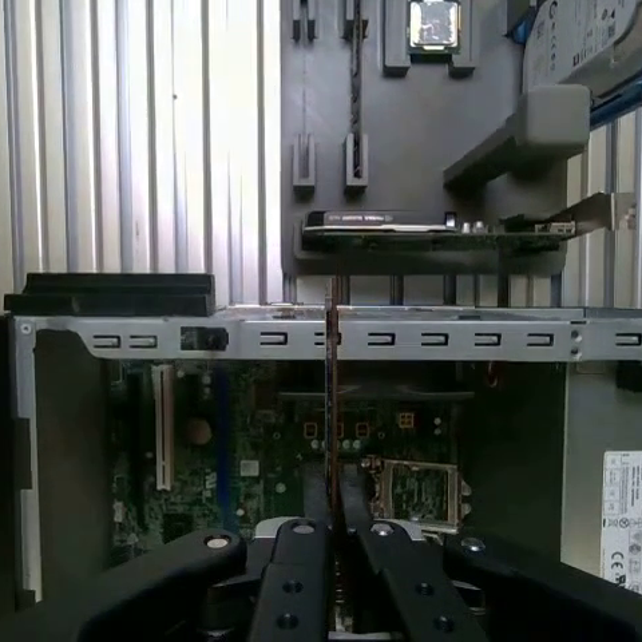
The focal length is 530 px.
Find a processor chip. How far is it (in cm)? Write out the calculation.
Location: (434, 20)
Edges: (409, 26), (458, 26)
Size in pixels = 458 - 409 = 49 px
True size: about 3.3 cm
Distance = focal length * true size / size in pixels = 530 * 3.3 / 49 = 35.7 cm
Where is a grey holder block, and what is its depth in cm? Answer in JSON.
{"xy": [547, 130], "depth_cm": 24.0}
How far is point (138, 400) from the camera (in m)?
0.38
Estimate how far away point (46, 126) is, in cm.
37.7
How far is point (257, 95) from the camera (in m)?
0.38
